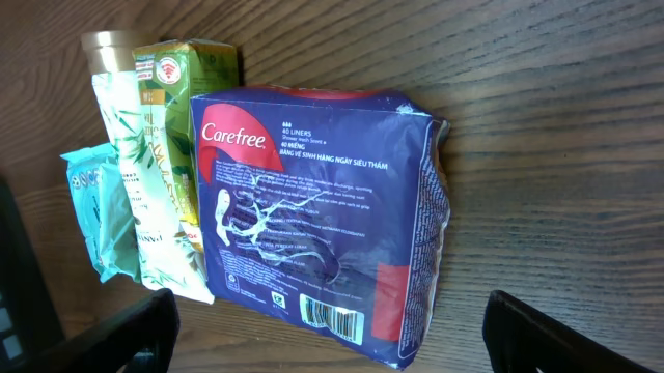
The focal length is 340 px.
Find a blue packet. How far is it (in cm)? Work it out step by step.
Pixel: (105, 217)
Opposite edges: (87, 148), (119, 273)
Size in pixels = √((119 − 87)² + (273 − 148)²) = 129 px
Real size ≈ 11.6 cm
Depth = focal length × real size / size in pixels = 340 × 11.6 / 129 = 30.6 cm
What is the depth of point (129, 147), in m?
0.227
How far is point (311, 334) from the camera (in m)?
0.243
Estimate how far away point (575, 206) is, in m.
0.151
